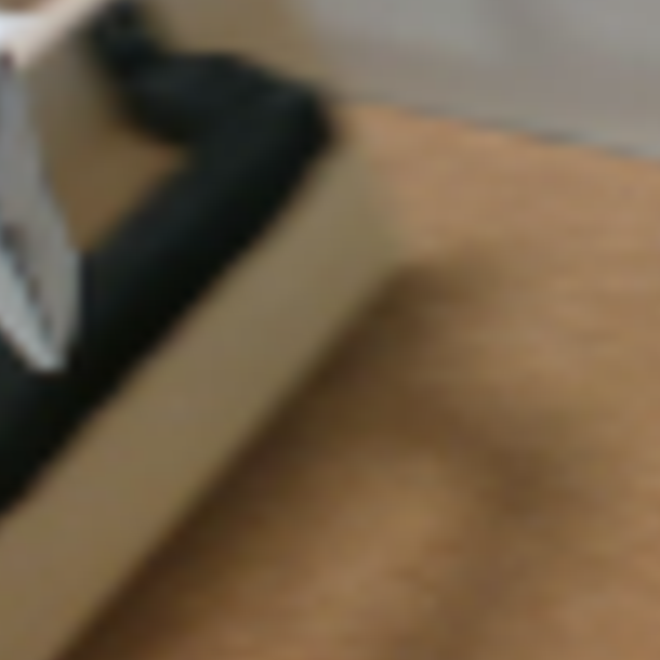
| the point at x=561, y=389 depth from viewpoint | 48.9 centimeters |
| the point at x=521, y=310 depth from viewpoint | 52.3 centimeters |
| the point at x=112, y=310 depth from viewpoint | 35.1 centimeters |
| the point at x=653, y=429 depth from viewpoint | 46.4 centimeters |
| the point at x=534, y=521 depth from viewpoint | 45.5 centimeters |
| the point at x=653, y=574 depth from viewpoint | 42.6 centimeters |
